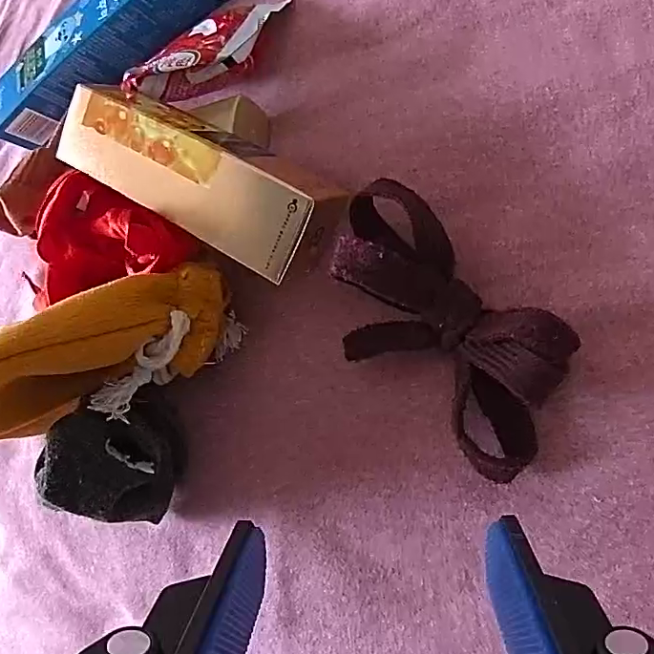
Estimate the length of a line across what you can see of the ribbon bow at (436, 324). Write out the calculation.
Real size ≈ 8.3 cm
Edge pixels: (338, 239), (533, 407)
Size in pixels = √((533 - 338)² + (407 - 239)²) = 257 px
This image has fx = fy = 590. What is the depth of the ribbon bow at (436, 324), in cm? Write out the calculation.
Distance = focal length × real size / size in pixels = 590 × 8.3 / 257 = 19.1 cm
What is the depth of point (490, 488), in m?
0.202
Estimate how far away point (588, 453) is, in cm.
19.1
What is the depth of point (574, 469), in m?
0.192
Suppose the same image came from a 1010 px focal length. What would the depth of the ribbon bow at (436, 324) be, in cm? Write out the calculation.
Distance = focal length × real size / size in pixels = 1010 × 8.3 / 257 = 32.6 cm
